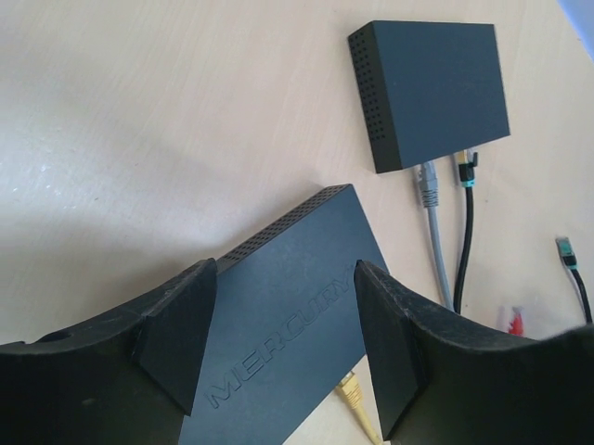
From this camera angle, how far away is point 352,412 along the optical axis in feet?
0.842

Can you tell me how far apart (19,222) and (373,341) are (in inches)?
6.03

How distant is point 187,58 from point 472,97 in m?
0.231

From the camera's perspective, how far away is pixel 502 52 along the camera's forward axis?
0.378 meters

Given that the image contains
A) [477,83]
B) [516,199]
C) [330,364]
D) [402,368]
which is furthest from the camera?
[516,199]

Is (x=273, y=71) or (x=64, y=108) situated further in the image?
(x=273, y=71)

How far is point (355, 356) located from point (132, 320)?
16.9 centimetres

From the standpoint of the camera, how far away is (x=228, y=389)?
0.584 feet

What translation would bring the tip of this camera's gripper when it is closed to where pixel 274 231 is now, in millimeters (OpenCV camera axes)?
(-8, -14, 54)

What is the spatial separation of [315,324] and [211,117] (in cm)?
13.1

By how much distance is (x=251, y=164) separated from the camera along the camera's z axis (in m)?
0.215

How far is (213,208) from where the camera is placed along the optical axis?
20.1 cm

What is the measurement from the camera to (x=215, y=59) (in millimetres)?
203

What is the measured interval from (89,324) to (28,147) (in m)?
0.115

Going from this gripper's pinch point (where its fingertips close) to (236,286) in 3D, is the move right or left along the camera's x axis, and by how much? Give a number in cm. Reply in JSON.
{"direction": "left", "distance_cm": 2.6}

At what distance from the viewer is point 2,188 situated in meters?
0.150

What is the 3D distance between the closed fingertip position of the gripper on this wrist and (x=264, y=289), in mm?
45

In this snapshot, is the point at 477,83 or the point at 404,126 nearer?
the point at 404,126

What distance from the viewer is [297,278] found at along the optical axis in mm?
201

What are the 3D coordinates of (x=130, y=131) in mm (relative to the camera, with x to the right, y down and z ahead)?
(-83, -48, 178)

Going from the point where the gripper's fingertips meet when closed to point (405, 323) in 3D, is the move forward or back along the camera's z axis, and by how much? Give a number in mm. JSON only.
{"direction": "back", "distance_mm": 65}

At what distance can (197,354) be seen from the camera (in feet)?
0.408

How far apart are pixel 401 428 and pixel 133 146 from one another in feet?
0.546

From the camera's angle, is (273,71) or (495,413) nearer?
(495,413)

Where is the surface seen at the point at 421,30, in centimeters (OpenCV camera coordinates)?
(9.0, -14.6, 26.5)

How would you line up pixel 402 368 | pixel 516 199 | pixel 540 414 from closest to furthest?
1. pixel 540 414
2. pixel 402 368
3. pixel 516 199

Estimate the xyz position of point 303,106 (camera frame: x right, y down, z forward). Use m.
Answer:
(0.003, -0.079, 0.237)
